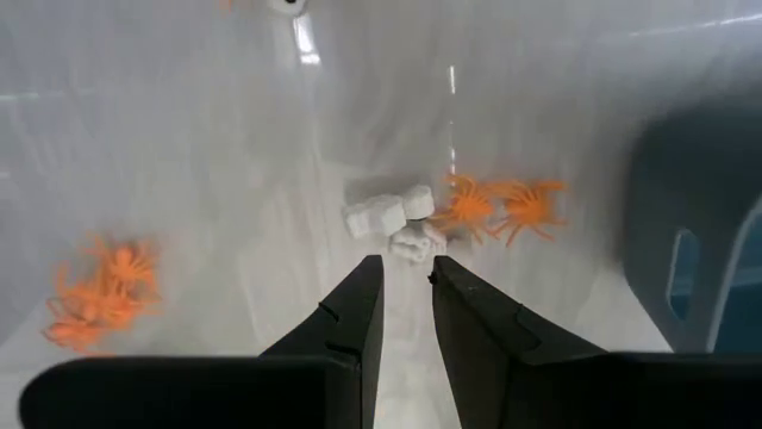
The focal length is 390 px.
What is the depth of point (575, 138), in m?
0.15
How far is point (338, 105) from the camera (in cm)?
14.1
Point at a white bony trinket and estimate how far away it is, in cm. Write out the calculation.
Position in the image: (419, 200)
Edges: (403, 205), (432, 199)
Size in the image = √((432 − 403)² + (205 − 199)²) = 30 px
Actual size ≈ 1.2 cm
Depth = focal length × actual size / size in the image = 390 × 1.2 / 30 = 15.6 cm
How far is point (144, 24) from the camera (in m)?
0.13
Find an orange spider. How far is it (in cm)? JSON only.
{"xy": [528, 200], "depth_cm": 15.9}
